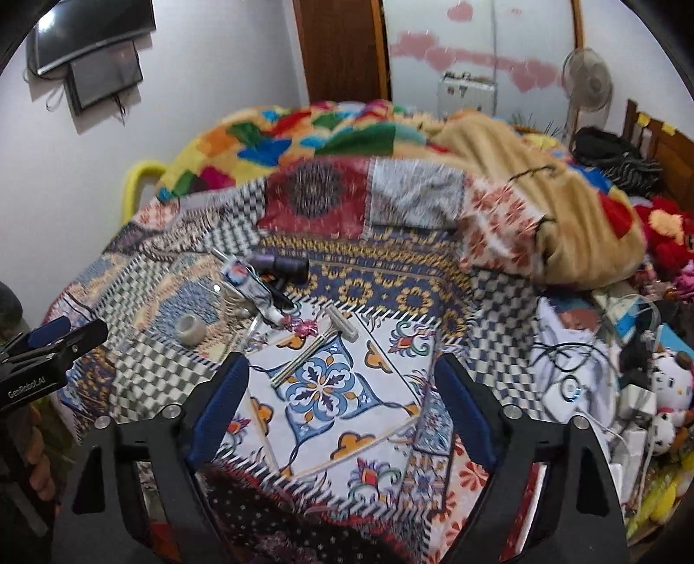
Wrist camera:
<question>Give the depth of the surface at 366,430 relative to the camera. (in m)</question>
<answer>around 0.215 metres</answer>
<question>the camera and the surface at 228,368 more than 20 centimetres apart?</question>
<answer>no</answer>
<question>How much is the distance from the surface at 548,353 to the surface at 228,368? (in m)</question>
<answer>around 0.418 metres</answer>
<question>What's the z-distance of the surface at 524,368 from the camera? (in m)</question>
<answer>around 0.298 metres</answer>
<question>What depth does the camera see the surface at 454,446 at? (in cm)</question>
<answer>around 20.6 centimetres</answer>
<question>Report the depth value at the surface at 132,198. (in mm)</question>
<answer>around 978 millimetres</answer>
